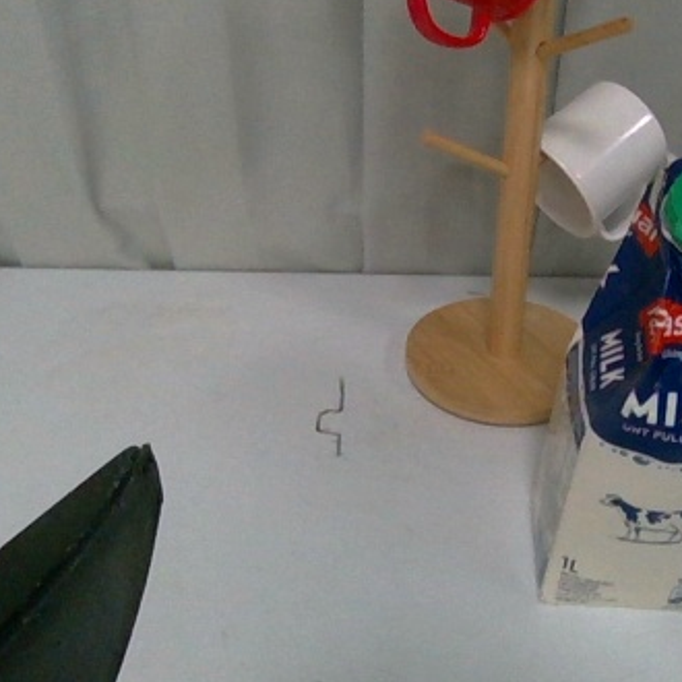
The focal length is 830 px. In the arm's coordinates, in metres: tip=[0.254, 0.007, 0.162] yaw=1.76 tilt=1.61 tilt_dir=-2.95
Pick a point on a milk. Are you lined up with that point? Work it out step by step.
Milk: pixel (639, 393)
Where the gripper would land, going straight down: below the picture
Offset right in the picture ≈ 0.081 m
Offset up in the picture ≈ 0.170 m
Picture right, in the arm's axes = (cos(yaw), sin(yaw)) = (cos(1.76), sin(1.76)) = (-0.188, 0.982)
Picture up, in the arm's axes = (-sin(yaw), cos(yaw)) = (-0.982, -0.188)
Move = offset right × picture right + offset up × picture up = 0.081 × (-0.188, 0.982) + 0.170 × (-0.982, -0.188) = (-0.182, 0.048) m
Target = tip + move = (0.254, 0.007) + (-0.182, 0.048) = (0.072, 0.055) m
Distance to move = √((-0.182)² + 0.048²) = 0.188 m
Lined up (within 0.02 m)? 0.188 ≥ 0.02, so no
